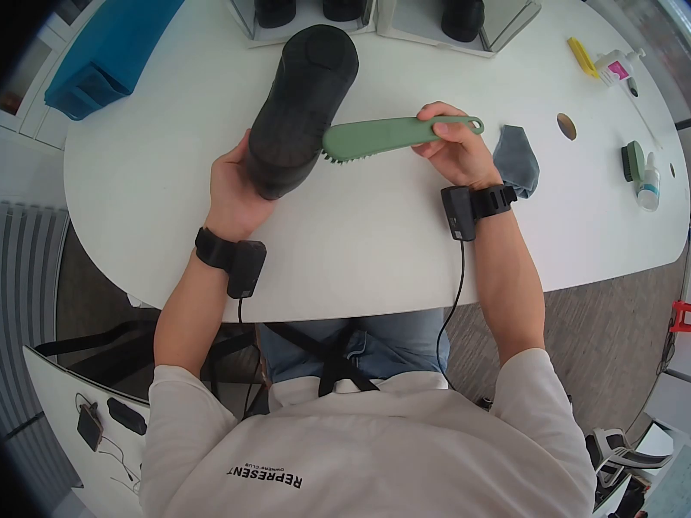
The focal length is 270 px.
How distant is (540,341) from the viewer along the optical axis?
10.85 inches

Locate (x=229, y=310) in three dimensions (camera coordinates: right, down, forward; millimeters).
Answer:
(-163, 71, 342)

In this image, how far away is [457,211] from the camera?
297 mm

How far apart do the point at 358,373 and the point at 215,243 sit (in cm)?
28.7

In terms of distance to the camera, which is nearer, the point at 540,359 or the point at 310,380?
the point at 540,359

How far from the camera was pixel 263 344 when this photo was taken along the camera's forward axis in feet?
1.70

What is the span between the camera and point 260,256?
279mm

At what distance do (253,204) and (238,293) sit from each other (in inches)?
4.09

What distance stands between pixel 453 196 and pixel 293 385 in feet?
1.26

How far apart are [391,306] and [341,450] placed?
0.656ft

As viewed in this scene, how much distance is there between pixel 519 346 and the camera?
0.930ft

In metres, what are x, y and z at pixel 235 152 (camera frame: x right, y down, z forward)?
(-0.130, -0.123, 0.272)

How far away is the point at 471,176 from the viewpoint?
285 millimetres

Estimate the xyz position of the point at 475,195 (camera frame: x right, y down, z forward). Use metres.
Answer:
(0.161, -0.081, 0.298)

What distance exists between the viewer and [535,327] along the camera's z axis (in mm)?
276

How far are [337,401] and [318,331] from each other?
147 millimetres

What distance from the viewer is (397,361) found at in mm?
472

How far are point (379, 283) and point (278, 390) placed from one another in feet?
0.87

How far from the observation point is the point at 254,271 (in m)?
0.28
